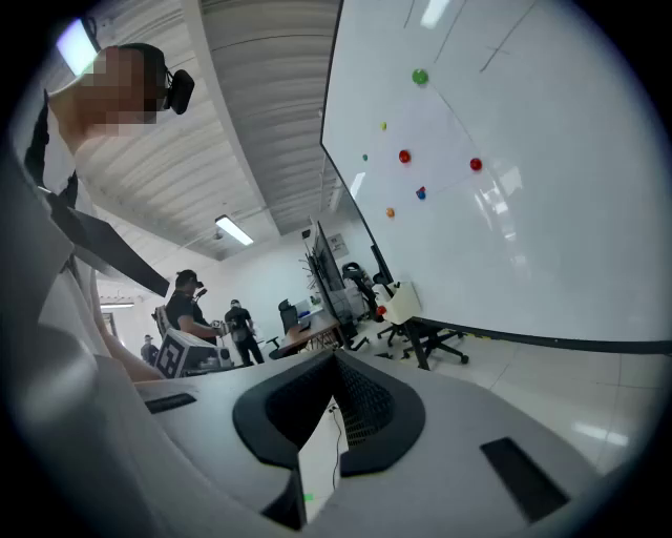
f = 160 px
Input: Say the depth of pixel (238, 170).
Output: 1822mm
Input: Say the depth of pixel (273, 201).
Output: 2866mm
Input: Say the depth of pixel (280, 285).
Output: 3669mm
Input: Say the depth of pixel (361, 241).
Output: 4094mm
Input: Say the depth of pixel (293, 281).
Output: 3732mm
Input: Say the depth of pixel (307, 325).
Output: 2436mm
